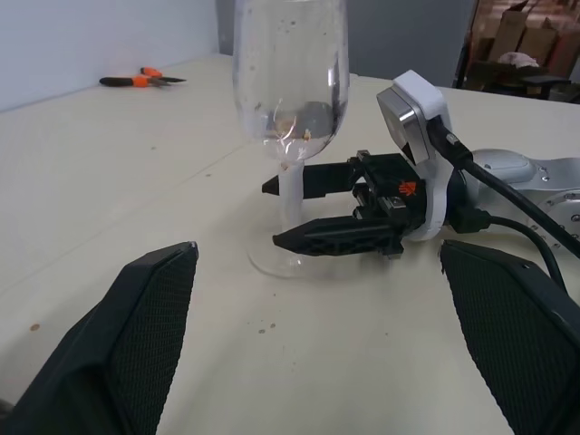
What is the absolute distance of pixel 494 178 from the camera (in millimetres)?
189

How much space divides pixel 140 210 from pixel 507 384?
1.071ft

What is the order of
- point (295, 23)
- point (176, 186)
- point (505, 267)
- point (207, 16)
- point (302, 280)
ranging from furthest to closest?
point (207, 16), point (176, 186), point (302, 280), point (295, 23), point (505, 267)

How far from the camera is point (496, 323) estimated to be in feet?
0.255

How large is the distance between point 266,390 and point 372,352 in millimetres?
67

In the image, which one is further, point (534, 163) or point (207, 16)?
point (207, 16)

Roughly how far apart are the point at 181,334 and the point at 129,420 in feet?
0.089

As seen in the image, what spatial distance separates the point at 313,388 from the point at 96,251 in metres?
0.205

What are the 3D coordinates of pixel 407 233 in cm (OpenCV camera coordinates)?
(7.7, 1.4, 24.3)

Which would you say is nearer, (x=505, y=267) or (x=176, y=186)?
(x=505, y=267)

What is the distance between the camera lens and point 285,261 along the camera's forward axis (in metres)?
0.278

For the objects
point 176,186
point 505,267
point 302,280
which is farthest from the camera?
point 176,186

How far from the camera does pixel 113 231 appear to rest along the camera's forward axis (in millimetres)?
312

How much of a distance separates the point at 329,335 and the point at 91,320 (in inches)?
7.24

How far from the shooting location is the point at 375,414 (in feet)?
0.615

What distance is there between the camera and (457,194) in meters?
0.243

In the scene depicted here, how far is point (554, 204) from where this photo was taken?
0.248 m

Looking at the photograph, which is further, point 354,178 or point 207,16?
point 207,16

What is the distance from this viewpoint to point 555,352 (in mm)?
62

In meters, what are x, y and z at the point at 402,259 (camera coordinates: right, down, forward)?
(0.085, 0.036, 0.281)

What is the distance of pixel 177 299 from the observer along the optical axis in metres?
0.086

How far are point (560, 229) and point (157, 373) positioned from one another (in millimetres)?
224

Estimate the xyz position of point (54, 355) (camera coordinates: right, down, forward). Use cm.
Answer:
(-4.0, 2.4, 5.8)
